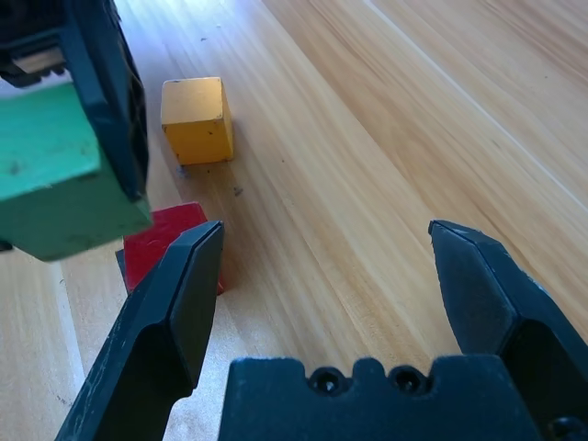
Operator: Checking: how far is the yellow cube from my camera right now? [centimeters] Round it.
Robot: 22 centimeters
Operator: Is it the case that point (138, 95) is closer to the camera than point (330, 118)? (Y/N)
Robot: Y
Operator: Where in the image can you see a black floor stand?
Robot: no black floor stand visible
